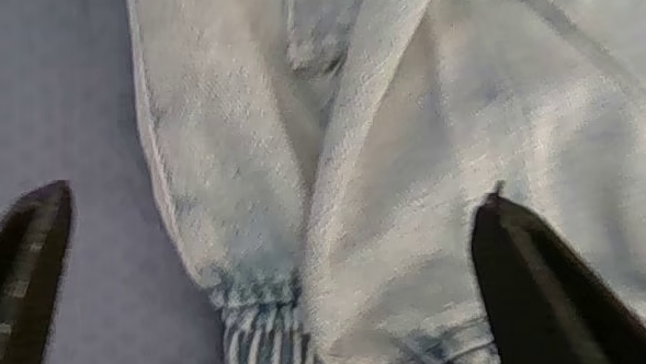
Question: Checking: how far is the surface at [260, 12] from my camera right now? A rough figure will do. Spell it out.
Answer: Two hundred thirty-five millimetres

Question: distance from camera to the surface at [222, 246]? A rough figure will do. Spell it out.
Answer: Two hundred sixteen millimetres

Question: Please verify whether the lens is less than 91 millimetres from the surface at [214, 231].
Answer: No

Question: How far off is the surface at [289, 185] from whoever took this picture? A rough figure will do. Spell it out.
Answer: Two hundred sixteen millimetres

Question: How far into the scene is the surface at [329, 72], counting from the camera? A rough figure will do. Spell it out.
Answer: Two hundred thirty-four millimetres

